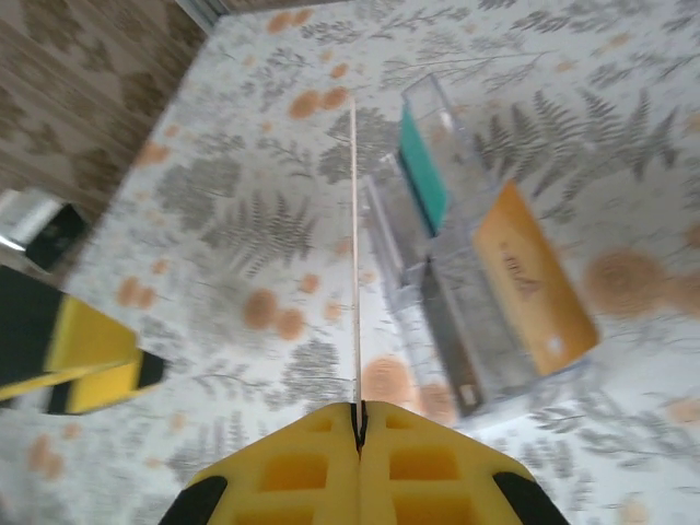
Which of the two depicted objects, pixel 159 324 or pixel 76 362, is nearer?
pixel 76 362

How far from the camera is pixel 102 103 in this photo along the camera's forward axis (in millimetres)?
626

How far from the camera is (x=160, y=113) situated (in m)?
0.69

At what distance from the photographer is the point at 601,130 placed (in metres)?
0.31

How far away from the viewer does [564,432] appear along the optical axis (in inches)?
9.90

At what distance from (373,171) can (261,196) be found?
0.437 feet

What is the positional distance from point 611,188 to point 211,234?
385 millimetres

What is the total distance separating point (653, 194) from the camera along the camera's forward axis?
10.86 inches

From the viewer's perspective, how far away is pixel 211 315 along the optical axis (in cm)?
43.0

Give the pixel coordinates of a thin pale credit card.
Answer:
(356, 252)

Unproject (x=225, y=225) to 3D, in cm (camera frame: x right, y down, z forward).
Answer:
(-14.0, -4.0, 47.0)

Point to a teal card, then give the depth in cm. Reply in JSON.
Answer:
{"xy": [422, 164], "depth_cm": 27.2}

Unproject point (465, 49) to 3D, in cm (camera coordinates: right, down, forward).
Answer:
(10.6, -20.0, 39.9)

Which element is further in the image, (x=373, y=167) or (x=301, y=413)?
(x=373, y=167)

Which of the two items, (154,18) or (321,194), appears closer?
(321,194)

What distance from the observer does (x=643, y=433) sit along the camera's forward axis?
234mm

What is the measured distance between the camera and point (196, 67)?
0.65m

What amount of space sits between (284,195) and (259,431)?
22.9 cm

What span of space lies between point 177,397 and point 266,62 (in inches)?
16.58

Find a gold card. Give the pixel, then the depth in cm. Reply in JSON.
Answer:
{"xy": [536, 279], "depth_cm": 19.3}
